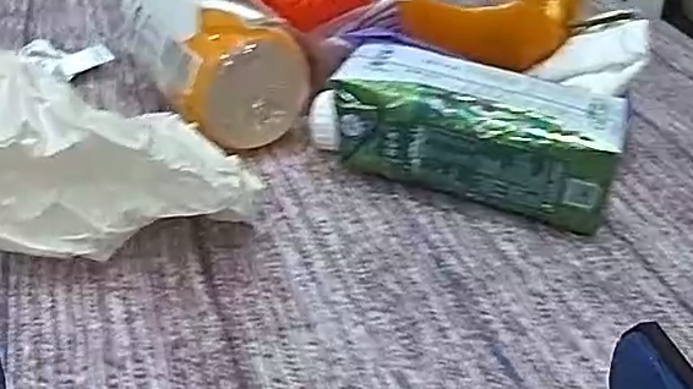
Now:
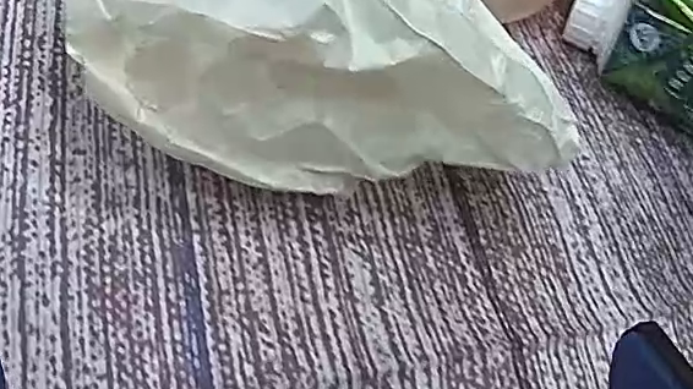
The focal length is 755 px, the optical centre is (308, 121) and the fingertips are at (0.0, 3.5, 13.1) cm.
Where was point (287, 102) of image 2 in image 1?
[37, 193]
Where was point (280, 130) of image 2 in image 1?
[37, 211]
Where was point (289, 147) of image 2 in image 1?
[48, 223]
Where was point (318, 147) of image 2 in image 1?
[66, 220]
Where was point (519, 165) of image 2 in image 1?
[199, 208]
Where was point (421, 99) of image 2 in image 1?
[105, 171]
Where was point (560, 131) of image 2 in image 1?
[214, 177]
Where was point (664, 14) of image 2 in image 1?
[357, 102]
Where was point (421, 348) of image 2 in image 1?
[153, 344]
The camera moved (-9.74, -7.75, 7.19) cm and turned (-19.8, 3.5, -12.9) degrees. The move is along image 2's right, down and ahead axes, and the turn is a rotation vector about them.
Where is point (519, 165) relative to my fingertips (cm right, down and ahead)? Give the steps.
Match in image 1: (199, 208)
Lens distortion: small
With the camera's turn undone = (199, 208) rotated by (19.8, -3.5, 12.9) degrees = (161, -88)
Disparity in x = 161 − 519 = -358 px
Pixels from centre = 161 − 308 = -147 px
Depth = (focal length × move right − pixels from centre × move ahead) ÷ disparity = (755 × (-9.74) − (-147) × 7.19) ÷ (-358) = (-7353.7 − (-1056.93)) ÷ (-358) = -6296.77 ÷ (-358) = 17.6 cm
Right of the camera ≈ 5.1 cm
Down from the camera ≈ 1.1 cm
Offset = (right, down, depth) − fingertips = (5.1, 1.1, 17.6) − (0.0, 3.5, 13.1) = (5.1, -2.4, 4.5) cm
If I closed now, would that point be between the fingertips? no
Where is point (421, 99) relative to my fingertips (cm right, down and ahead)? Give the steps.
Match in image 1: (105, 171)
Lens distortion: small
With the camera's turn undone = (105, 171) rotated by (19.8, -3.5, 12.9) degrees = (67, -152)
Disparity in x = 67 − 421 = -354 px
Pixels from centre = 67 − 308 = -241 px
Depth = (focal length × move right − pixels from centre × move ahead) ÷ disparity = (755 × (-9.74) − (-241) × 7.19) ÷ (-354) = (-7353.7 − (-1732.79)) ÷ (-354) = -5620.91 ÷ (-354) = 15.9 cm
Right of the camera = (x − centre x) × depth ÷ focal length = (421 − 308) × 15.9 ÷ 755 = 2.4 cm
Down from the camera = (y − centre y) × depth ÷ focal length = (99 − 121) × 15.9 ÷ 755 = -0.5 cm
Offset = (right, down, depth) − fingertips = (2.4, -0.5, 15.9) − (0.0, 3.5, 13.1) = (2.4, -4.0, 2.8) cm
If I closed now, would that point be between the fingertips? no
